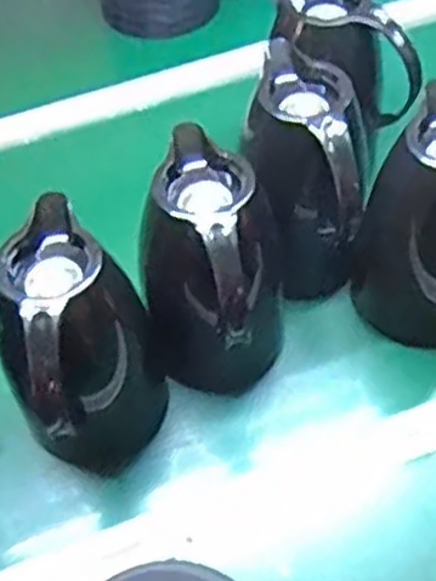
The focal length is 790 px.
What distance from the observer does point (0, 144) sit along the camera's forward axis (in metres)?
0.928

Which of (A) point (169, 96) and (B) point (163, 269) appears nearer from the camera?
(B) point (163, 269)

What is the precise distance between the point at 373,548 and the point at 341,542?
2.6cm

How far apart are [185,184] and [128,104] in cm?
34.6

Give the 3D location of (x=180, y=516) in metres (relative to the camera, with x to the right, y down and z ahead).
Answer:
(-0.031, 0.188, 0.640)

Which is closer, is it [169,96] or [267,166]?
[267,166]

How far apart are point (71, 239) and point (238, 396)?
0.723 ft

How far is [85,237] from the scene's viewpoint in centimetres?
57.8

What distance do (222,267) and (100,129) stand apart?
0.428m

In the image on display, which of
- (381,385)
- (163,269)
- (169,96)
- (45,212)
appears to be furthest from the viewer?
(169,96)

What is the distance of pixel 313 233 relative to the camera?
724 millimetres

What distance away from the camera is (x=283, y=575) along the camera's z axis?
0.608 meters

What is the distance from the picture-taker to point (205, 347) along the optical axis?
26.96 inches

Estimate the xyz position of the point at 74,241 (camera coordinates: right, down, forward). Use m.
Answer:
(-0.106, -0.035, 0.590)

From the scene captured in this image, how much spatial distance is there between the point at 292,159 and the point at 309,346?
0.175 m

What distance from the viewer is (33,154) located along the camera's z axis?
0.923 metres

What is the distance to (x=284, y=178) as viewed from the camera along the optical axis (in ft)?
2.323

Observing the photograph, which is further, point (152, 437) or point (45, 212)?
point (152, 437)

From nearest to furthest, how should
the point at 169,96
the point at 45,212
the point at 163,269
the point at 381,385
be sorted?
the point at 45,212 < the point at 163,269 < the point at 381,385 < the point at 169,96

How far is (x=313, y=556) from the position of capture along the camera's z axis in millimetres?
624

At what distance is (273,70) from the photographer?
2.249 ft

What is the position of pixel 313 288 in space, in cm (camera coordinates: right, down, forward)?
(9.1, -0.1, 74.8)

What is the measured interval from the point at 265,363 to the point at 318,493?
12.7 centimetres
